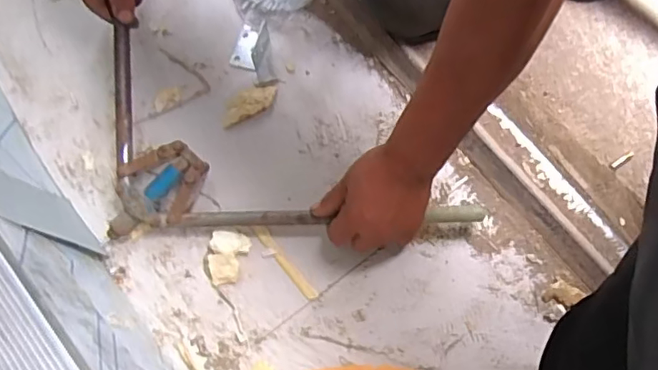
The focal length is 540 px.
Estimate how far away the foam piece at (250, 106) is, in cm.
61.9
